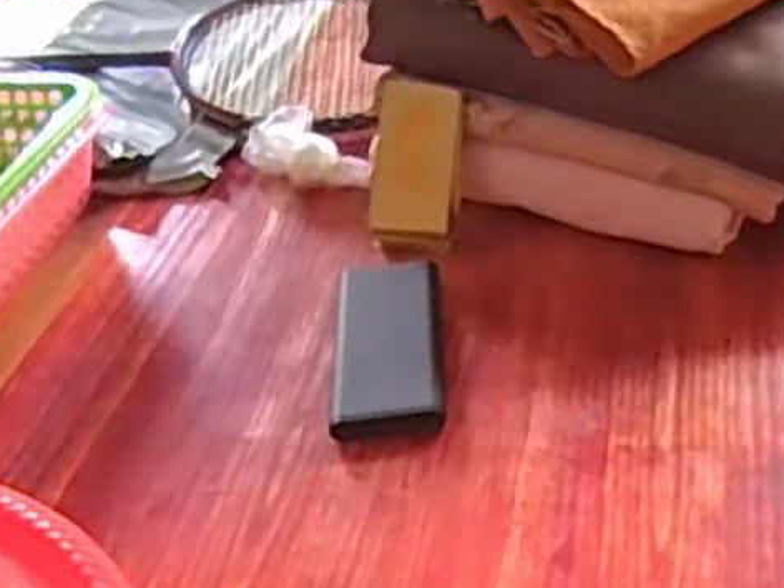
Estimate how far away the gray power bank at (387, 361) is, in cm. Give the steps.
Edge pixels: (387, 263), (387, 430)
Physical size ≈ 9.9 cm
Apparent size = 430 - 263 = 167 px
Focal length ≈ 1240 px
Depth = focal length × physical size / apparent size = 1240 × 9.9 / 167 = 73.5 cm
